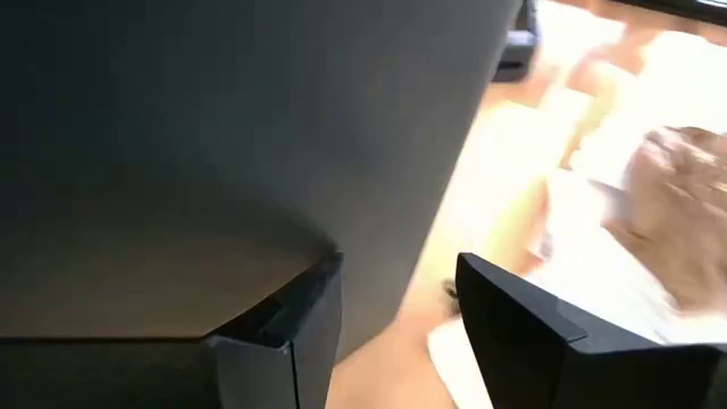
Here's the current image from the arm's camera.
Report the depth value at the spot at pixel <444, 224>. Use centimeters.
28.9

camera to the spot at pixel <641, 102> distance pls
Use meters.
0.371

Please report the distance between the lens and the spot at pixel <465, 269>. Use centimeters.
9.9

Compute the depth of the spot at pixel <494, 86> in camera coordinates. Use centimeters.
38.9

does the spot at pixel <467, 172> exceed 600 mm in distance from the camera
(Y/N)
N

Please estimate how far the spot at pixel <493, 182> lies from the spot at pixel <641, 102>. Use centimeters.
20.1

